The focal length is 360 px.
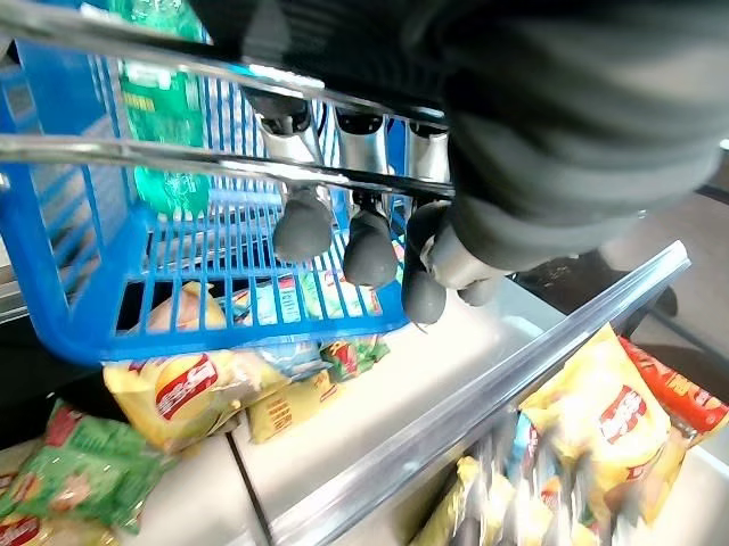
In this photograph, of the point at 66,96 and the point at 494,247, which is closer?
the point at 494,247

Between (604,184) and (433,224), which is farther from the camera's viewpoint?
(433,224)

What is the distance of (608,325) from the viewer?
0.504 meters

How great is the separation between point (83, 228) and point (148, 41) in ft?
0.653

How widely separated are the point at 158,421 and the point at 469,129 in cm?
54.2

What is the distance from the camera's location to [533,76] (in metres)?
0.048

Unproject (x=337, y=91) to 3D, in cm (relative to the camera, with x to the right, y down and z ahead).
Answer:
(-0.8, -4.7, 8.3)

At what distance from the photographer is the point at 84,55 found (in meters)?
0.214

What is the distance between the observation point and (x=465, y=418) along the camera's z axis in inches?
14.43

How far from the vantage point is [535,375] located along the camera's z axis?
42.2 centimetres

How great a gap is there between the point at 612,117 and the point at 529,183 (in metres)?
0.015

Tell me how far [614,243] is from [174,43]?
47.89 inches

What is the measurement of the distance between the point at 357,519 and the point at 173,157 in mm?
293

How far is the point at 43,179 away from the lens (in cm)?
17.8

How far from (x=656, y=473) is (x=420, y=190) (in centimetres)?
66.2

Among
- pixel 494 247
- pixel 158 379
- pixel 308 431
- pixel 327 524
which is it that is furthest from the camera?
pixel 308 431

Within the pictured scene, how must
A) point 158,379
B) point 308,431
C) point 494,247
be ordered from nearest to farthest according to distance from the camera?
point 494,247 < point 158,379 < point 308,431

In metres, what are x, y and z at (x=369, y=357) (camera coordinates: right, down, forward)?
(-0.005, 0.121, 0.667)

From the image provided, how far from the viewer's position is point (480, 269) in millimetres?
94

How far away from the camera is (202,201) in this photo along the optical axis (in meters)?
0.328

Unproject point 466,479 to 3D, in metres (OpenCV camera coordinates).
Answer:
(0.108, 0.214, 0.409)

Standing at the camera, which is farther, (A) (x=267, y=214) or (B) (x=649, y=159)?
(A) (x=267, y=214)

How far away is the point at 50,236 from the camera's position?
0.188m
